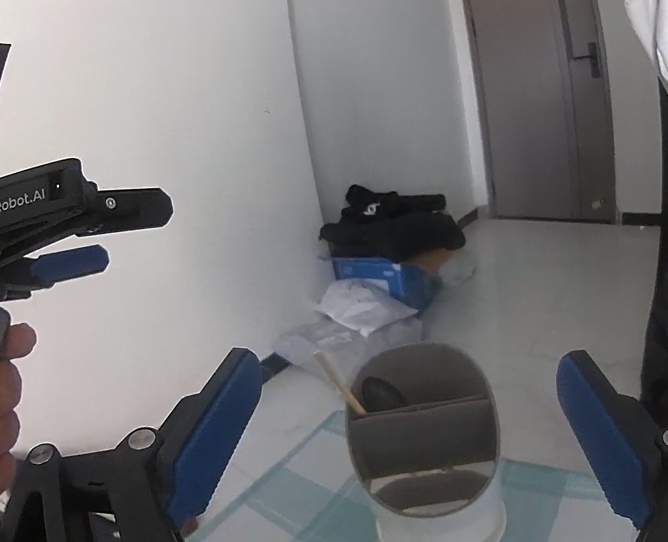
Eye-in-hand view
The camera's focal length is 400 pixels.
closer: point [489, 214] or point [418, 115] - point [418, 115]
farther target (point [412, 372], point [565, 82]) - point [565, 82]
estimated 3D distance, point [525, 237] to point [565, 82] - 0.94 meters
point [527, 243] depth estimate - 1.96 meters
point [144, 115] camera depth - 0.94 meters
